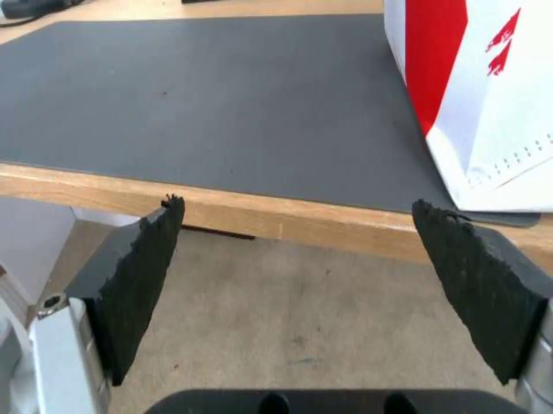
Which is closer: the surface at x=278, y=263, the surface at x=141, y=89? Closer: the surface at x=141, y=89
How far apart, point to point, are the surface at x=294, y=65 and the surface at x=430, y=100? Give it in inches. Best guess: 9.0 inches.
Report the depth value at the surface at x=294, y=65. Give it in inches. It's roughly 16.0 inches from the lens.
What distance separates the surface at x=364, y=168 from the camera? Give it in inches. Its depth is about 10.3 inches.
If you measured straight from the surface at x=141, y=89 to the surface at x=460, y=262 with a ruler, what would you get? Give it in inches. Around 16.6 inches.
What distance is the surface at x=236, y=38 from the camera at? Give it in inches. It's roughly 19.6 inches from the lens.
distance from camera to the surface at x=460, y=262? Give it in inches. 4.0 inches from the camera.
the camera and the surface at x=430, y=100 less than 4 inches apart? no
